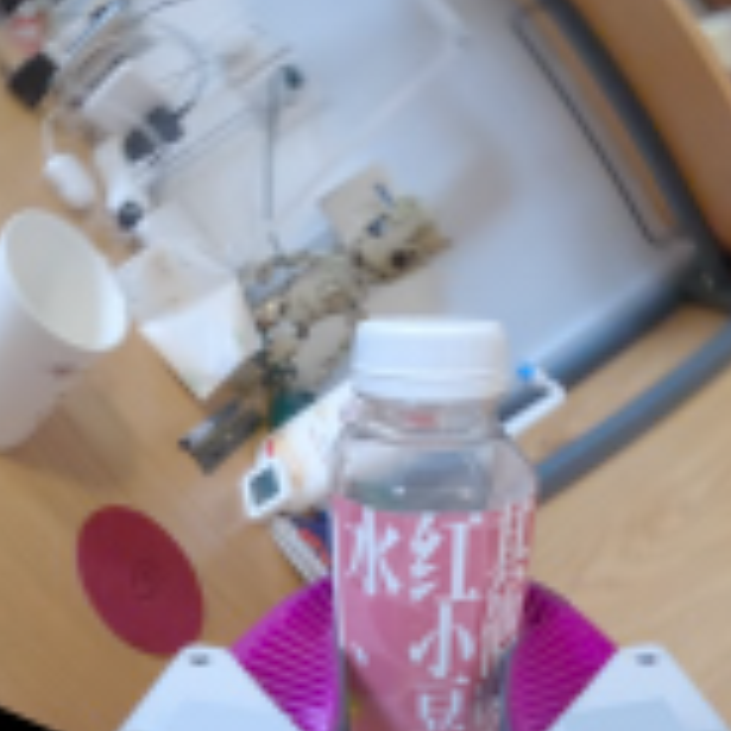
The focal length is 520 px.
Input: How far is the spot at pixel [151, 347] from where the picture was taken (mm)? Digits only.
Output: 400
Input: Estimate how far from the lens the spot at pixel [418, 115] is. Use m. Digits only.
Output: 0.558
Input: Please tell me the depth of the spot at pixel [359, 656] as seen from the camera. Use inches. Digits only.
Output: 4.2
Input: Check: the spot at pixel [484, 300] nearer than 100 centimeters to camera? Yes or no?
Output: Yes
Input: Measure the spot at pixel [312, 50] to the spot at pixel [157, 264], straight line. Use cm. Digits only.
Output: 34.2
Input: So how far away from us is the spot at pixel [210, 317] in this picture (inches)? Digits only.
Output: 16.0
